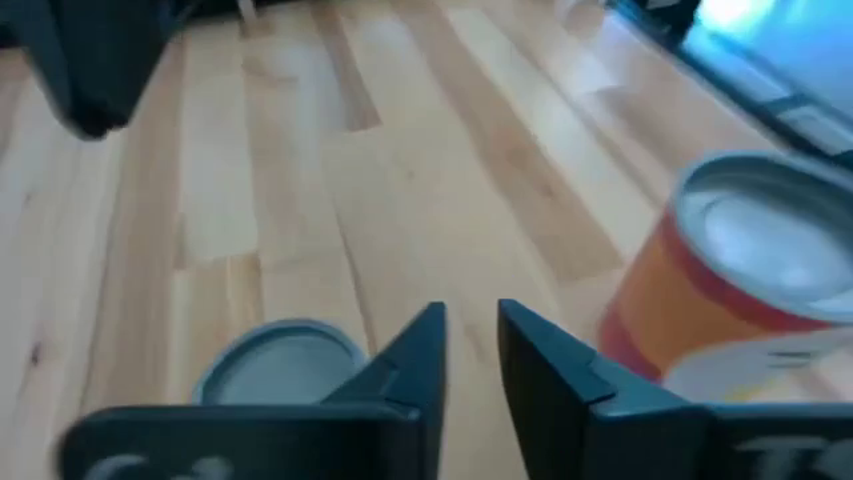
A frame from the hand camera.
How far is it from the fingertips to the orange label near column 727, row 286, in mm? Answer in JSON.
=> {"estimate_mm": 70}
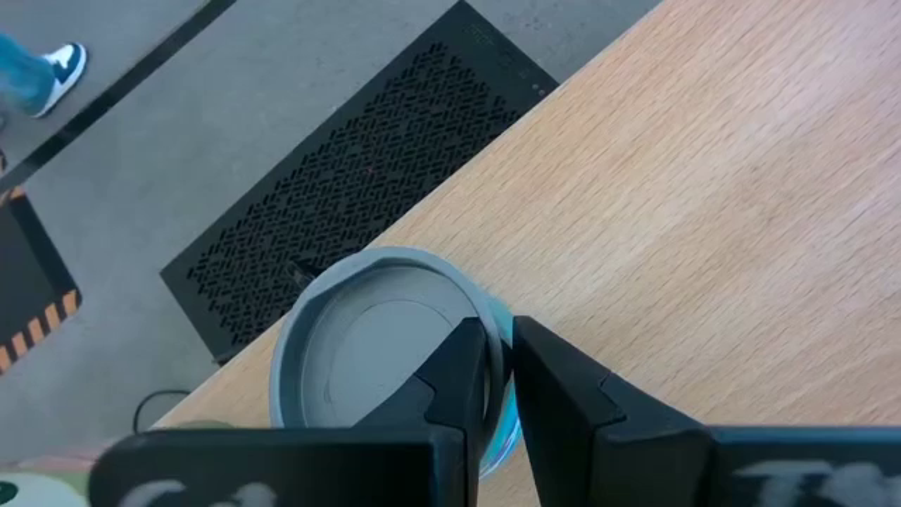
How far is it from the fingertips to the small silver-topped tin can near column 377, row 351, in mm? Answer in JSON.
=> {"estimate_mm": 31}
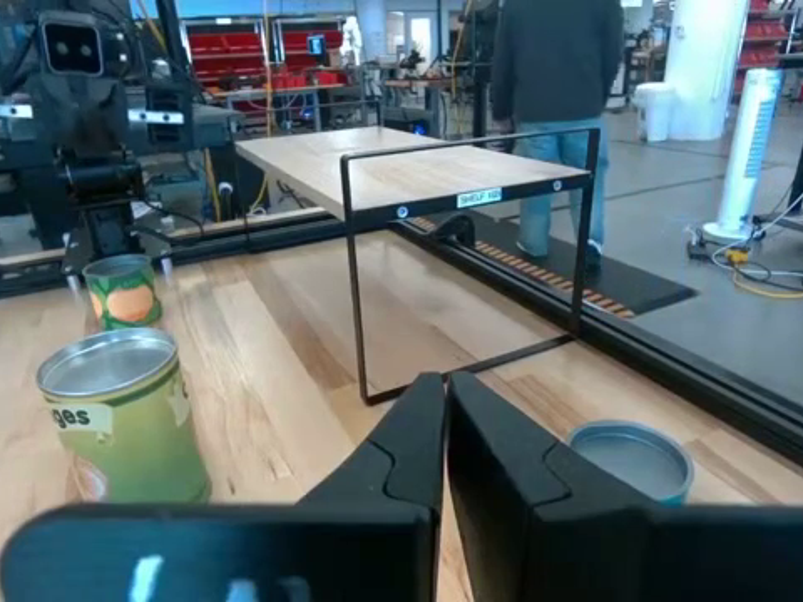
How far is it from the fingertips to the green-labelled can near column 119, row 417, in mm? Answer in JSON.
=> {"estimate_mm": 218}
